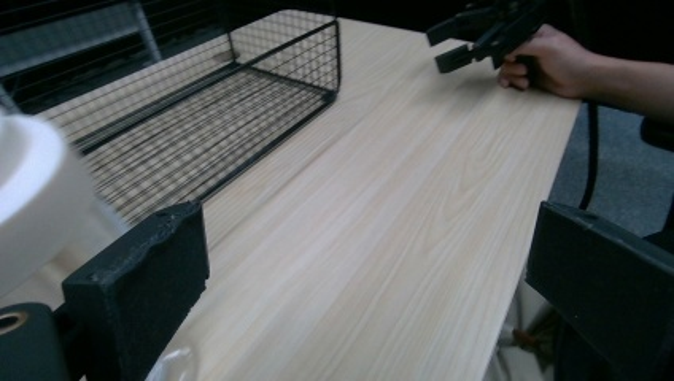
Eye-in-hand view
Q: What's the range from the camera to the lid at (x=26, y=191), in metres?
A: 0.100 metres
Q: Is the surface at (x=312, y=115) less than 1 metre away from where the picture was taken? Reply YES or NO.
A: YES
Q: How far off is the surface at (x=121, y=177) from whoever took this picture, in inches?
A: 14.3 inches
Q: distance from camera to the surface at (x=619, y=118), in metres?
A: 1.534 metres
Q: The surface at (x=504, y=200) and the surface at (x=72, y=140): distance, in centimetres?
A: 49.4 centimetres
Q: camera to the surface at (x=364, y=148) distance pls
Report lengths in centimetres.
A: 38.2 centimetres
